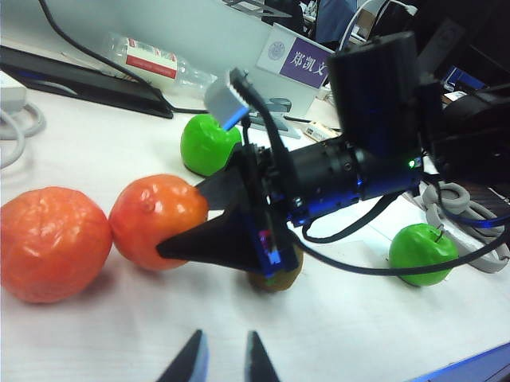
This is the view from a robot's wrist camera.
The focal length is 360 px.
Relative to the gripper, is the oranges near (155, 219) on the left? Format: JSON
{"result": true}
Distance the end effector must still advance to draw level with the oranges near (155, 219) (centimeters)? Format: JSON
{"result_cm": 15.2}
